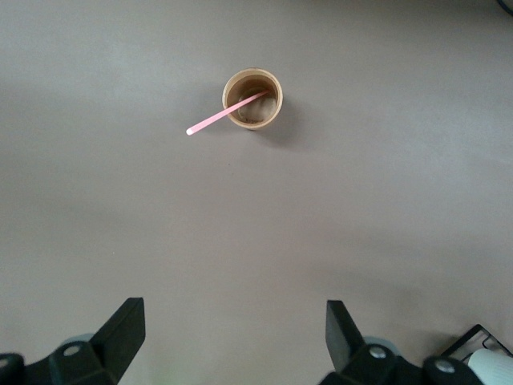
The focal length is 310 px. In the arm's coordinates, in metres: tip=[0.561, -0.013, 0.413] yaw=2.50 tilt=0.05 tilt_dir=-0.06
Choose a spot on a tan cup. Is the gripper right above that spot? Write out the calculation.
Tan cup: at (250, 82)
Spot straight below the gripper: (260, 193)
Offset right in the image ≈ -0.010 m
Offset up in the image ≈ 0.179 m
Image right, in the arm's axes = (cos(yaw), sin(yaw)) = (cos(2.50), sin(2.50)) = (-0.801, 0.598)
Image up, in the arm's axes = (-sin(yaw), cos(yaw)) = (-0.598, -0.801)
Move = offset right × image right + offset up × image up = -0.010 × (-0.801, 0.598) + 0.179 × (-0.598, -0.801) = (-0.099, -0.149) m
Target = tip + move = (0.561, -0.013) + (-0.099, -0.149) = (0.462, -0.162) m
Distance to move = √((-0.099)² + (-0.149)²) = 0.179 m
Lined up (within 0.02 m)? 0.179 ≥ 0.02, so no
